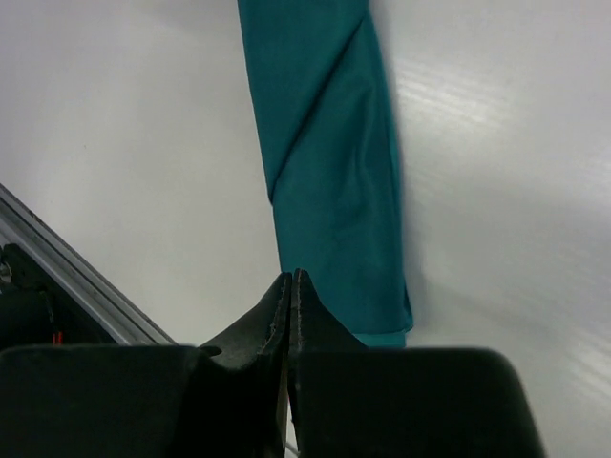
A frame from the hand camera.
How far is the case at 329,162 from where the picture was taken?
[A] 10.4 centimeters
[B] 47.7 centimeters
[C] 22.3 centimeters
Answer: C
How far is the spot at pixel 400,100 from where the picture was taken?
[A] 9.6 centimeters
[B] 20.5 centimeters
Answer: B
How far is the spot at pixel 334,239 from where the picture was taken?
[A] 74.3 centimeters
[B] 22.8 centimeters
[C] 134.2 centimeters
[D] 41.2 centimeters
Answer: B
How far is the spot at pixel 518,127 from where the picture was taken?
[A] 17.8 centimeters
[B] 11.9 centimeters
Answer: A
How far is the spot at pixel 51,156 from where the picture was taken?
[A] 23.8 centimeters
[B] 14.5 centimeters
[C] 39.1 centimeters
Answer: C
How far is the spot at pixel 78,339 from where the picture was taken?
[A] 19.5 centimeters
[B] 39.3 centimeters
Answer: B
